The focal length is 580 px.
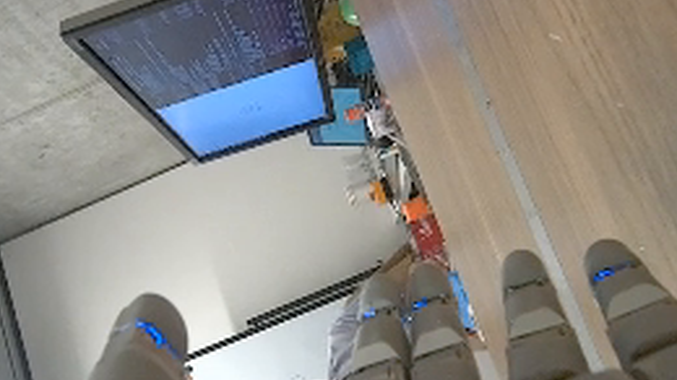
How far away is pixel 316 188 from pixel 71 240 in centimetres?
110.3

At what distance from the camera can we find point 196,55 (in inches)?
40.11

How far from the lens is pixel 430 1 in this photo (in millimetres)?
386

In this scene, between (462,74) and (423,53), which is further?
(423,53)

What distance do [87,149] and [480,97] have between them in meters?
2.023

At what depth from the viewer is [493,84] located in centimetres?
32.3

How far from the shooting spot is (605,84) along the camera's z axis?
219mm

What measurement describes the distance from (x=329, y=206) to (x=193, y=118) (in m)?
1.332

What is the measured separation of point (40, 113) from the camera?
179.3 centimetres

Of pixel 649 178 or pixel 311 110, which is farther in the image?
pixel 311 110

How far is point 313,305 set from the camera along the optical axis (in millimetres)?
2007

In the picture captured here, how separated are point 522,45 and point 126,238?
2435 millimetres

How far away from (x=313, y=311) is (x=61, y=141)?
3.409 ft

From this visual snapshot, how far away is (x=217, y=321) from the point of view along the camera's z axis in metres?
2.408

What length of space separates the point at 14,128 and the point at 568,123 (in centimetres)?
192.6

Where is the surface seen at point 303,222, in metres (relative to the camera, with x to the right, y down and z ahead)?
(-0.160, 0.140, 2.508)

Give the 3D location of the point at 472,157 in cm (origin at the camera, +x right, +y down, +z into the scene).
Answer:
(8.9, -1.8, 40.4)

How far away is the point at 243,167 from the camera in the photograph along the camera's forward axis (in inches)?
100.30

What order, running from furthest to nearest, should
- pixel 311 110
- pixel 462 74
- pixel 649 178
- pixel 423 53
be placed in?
pixel 311 110, pixel 423 53, pixel 462 74, pixel 649 178

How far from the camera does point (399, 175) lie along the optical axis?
1854 millimetres

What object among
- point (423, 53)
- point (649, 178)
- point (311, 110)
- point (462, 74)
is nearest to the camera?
point (649, 178)

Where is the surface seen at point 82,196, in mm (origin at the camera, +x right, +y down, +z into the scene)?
(-1110, 31, 2423)
